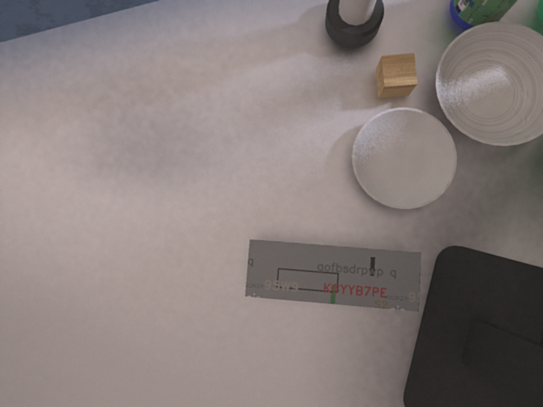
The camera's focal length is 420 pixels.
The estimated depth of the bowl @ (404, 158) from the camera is 21.7 inches.
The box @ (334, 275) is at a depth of 18.9 inches.
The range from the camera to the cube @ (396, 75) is 20.7 inches.
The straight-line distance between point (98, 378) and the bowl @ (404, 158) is 19.3 inches.
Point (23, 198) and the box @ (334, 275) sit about 17.0 inches from each other.
